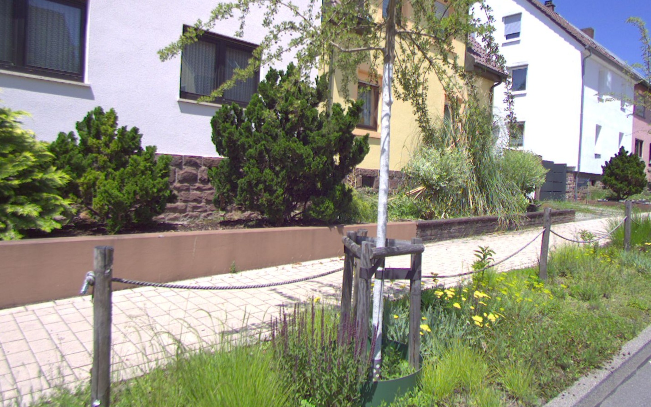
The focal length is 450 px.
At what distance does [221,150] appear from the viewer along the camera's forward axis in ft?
23.4

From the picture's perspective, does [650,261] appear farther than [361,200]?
No

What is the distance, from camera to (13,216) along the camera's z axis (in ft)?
15.3

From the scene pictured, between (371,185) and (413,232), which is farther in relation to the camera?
(371,185)

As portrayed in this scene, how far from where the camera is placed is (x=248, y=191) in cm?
647

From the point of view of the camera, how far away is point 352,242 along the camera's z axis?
23.8 ft

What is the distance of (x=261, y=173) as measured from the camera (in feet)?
20.7

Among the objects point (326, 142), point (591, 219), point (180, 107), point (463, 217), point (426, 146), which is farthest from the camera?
point (591, 219)

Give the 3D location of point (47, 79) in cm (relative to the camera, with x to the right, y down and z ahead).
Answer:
(-418, -180, 674)

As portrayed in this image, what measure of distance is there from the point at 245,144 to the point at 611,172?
68.4ft

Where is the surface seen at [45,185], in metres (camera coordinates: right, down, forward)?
(-3.21, -0.20, 5.19)

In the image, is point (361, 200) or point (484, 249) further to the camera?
point (361, 200)

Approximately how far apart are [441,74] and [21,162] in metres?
4.30

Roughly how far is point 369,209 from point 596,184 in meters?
16.9

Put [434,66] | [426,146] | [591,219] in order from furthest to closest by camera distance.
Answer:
[591,219] → [426,146] → [434,66]

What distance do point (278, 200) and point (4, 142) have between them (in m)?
3.53

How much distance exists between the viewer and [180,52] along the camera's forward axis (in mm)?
2957

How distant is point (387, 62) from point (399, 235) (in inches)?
208

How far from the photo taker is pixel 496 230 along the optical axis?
10.3 metres

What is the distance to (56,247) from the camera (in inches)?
176

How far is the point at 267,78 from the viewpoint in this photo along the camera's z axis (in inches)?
279

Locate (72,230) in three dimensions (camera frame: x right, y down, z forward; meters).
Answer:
(-3.16, 0.32, 5.69)

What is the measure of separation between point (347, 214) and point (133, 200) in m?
4.03
